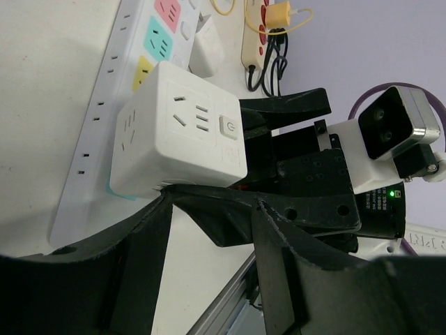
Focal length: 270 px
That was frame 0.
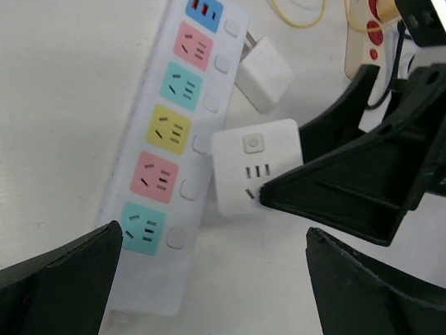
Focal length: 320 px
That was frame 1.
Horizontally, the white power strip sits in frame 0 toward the left.
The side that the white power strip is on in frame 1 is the left.
